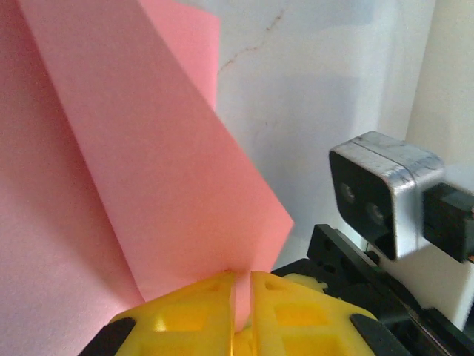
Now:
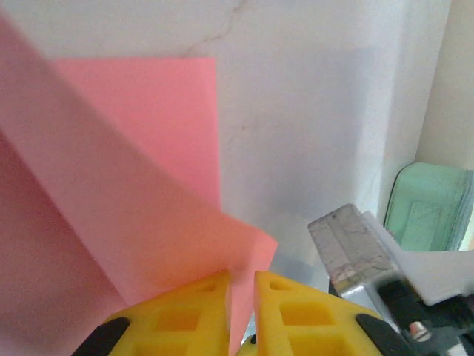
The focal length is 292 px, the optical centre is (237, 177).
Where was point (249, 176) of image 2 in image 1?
[266, 165]
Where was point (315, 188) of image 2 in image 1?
[314, 187]
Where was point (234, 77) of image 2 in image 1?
[261, 81]
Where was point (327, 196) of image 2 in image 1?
[324, 196]
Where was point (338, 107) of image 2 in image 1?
[335, 119]
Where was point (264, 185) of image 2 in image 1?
[277, 175]
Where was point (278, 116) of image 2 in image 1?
[290, 118]
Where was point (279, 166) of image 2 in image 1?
[288, 161]
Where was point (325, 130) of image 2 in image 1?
[324, 137]
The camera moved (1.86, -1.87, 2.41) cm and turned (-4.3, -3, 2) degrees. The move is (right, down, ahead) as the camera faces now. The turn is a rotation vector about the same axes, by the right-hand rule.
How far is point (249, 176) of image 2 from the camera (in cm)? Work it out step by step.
Match in image 1: (266, 165)
Lens distortion: small
Corrected for the turn = (266, 165) rotated by (4.3, 3, -2) degrees = (281, 141)
Disparity in y = 141 - 176 = -35 px
Pixels from centre = 141 - 177 = -36 px
Depth = (focal length · move down - pixels from centre · move ahead) / disparity = (292 · (-1.87) - (-36) · 2.41) / (-35) = (-546.04 - (-86.76)) / (-35) = -459.28 / (-35) = 13.1 cm
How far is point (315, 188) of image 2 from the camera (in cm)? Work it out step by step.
Match in image 1: (314, 187)
Lens distortion: small
Corrected for the turn = (314, 187) rotated by (4.3, 3, -2) degrees = (331, 162)
Disparity in y = 162 - 188 = -26 px
Pixels from centre = 162 - 177 = -15 px
Depth = (focal length · move down - pixels from centre · move ahead) / disparity = (292 · (-1.87) - (-15) · 2.41) / (-26) = (-546.04 - (-36.15)) / (-26) = -509.89 / (-26) = 19.6 cm
